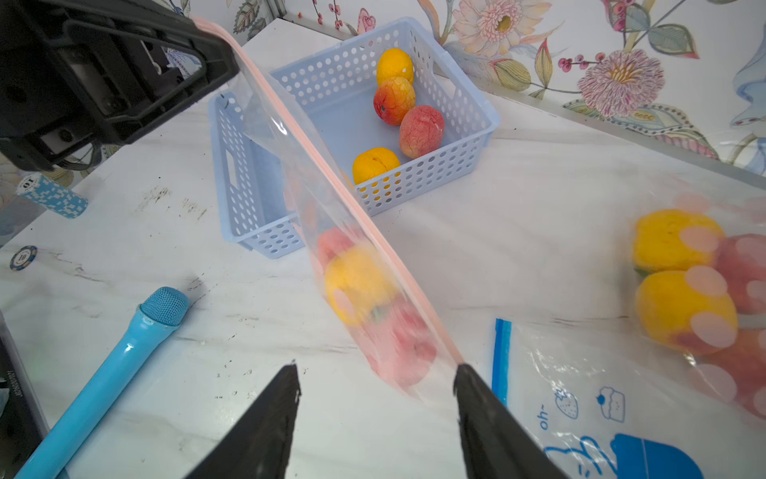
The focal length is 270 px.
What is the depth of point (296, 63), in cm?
40.8
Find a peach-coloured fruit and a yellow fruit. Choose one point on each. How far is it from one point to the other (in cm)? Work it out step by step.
Peach-coloured fruit: at (421, 133), depth ~ 35.6 cm
Yellow fruit: at (395, 64), depth ~ 40.8 cm
Offset across the image ~ 12.0 cm
Depth offset = 40.8 - 35.6 = 5.2 cm
Total distance = sqrt(offset across the image**2 + depth offset**2) = sqrt(12.0**2 + 5.2**2) = 13.1 cm
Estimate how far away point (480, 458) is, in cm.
7.6
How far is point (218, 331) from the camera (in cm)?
33.5
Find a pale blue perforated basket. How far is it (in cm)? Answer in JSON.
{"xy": [331, 82], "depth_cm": 44.6}
